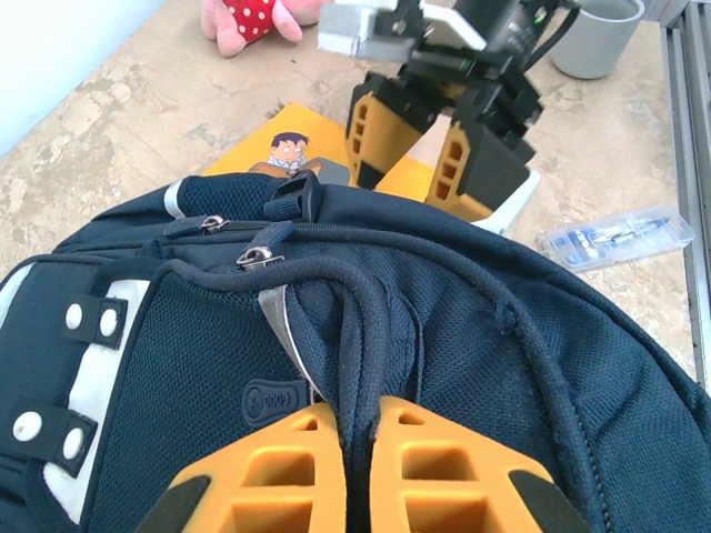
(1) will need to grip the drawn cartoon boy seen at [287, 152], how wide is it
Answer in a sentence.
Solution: In reality, the drawn cartoon boy seen at [287, 152] is 3.6 centimeters wide.
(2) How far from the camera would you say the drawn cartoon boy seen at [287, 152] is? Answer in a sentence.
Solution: Looking through the camera, the drawn cartoon boy seen at [287, 152] is about 44.8 centimeters away.
